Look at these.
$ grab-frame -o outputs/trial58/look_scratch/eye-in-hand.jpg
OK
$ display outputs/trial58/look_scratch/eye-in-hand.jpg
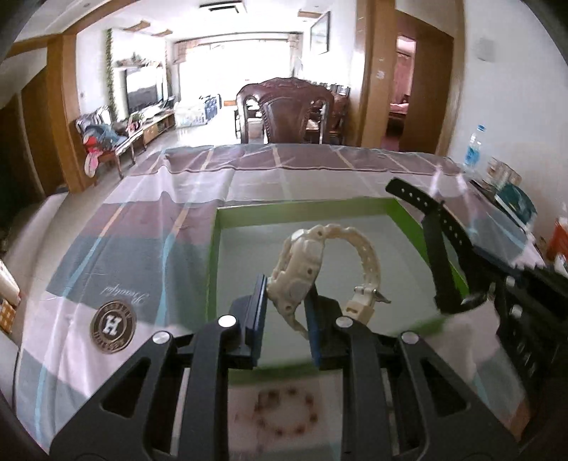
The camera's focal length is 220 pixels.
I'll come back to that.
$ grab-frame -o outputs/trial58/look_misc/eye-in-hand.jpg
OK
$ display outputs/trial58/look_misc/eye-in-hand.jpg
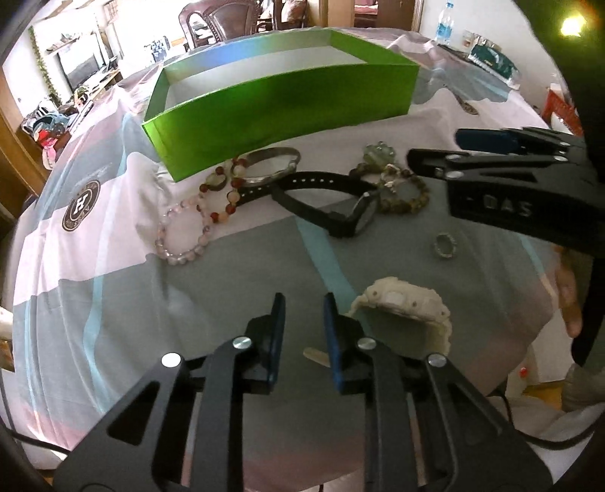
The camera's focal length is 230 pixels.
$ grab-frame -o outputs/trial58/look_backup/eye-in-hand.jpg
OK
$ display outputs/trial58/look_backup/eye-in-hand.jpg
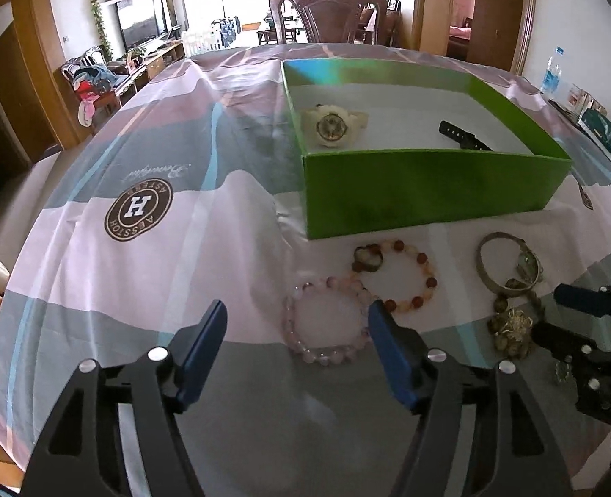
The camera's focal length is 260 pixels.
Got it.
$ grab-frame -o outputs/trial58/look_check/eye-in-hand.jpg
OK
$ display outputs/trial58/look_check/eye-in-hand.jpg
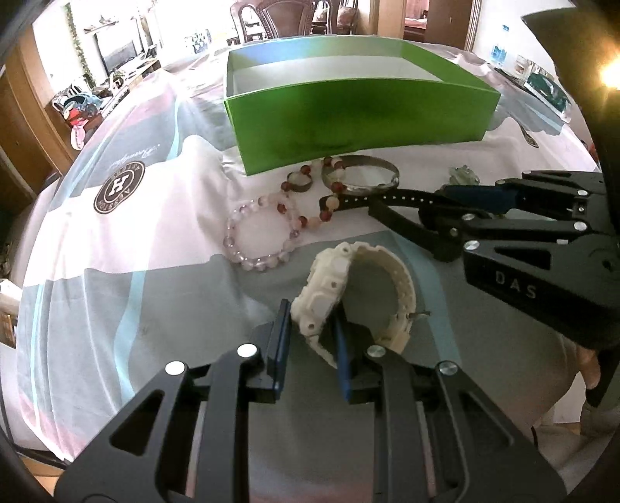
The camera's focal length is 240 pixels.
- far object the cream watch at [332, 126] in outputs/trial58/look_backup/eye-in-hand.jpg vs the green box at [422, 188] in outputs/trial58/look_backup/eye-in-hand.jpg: The cream watch.
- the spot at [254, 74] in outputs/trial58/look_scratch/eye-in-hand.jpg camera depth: 454.9 cm.
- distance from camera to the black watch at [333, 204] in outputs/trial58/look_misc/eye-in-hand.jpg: 17.9 cm.
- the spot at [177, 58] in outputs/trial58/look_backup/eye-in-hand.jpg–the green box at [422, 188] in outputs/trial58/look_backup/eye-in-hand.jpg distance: 495.7 cm.
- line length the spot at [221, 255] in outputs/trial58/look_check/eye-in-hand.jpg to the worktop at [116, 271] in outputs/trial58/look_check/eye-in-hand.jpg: 10.5 cm.
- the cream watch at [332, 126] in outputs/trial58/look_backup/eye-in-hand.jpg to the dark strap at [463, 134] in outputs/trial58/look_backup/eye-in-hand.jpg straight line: 16.7 cm.
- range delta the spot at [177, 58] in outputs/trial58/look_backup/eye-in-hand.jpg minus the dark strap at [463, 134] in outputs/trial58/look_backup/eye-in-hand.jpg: 293.4 cm.
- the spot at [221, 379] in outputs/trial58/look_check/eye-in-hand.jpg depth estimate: 6.1 cm.
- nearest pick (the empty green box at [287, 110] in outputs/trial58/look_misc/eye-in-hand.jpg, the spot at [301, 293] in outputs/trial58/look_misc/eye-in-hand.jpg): The spot at [301, 293] in outputs/trial58/look_misc/eye-in-hand.jpg.
